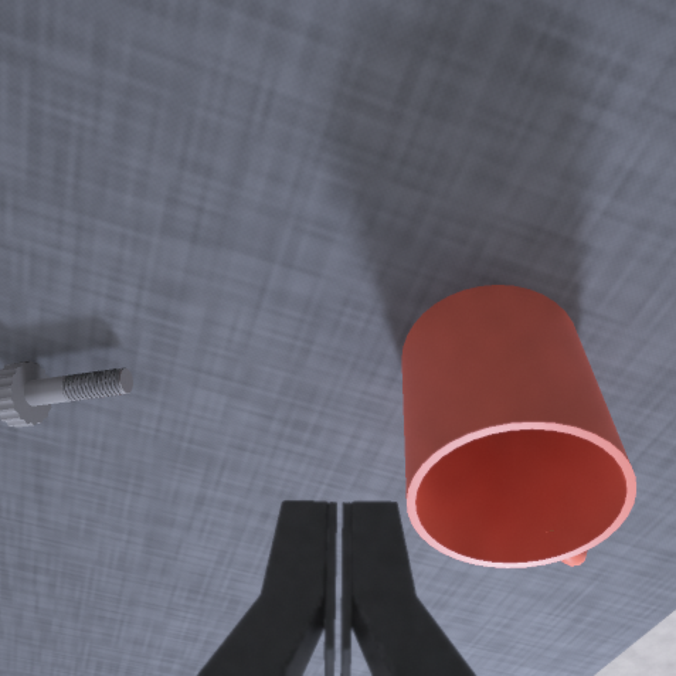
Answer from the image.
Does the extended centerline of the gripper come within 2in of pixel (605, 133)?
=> No.
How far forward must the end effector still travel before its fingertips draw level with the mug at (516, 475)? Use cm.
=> Estimated 10.2cm.
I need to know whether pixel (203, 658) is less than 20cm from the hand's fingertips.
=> No.
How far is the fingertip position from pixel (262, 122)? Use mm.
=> Roughly 148mm.
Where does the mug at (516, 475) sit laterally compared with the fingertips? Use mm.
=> 73mm to the right.
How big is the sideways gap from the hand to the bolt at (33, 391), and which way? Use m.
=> Should be 0.136m to the left.
